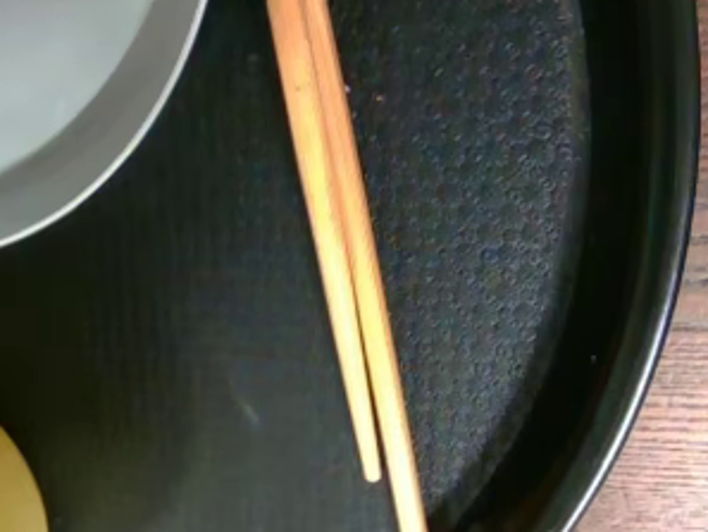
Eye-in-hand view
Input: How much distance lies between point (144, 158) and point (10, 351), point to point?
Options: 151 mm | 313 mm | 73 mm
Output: 73 mm
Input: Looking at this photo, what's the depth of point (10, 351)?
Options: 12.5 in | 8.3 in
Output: 8.3 in
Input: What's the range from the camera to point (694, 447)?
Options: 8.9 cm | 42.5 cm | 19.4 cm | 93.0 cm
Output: 19.4 cm
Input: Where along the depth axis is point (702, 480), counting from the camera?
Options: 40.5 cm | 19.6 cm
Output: 19.6 cm
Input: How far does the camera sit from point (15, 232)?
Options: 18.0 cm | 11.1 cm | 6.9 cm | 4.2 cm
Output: 18.0 cm
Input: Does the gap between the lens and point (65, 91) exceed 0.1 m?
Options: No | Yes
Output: Yes
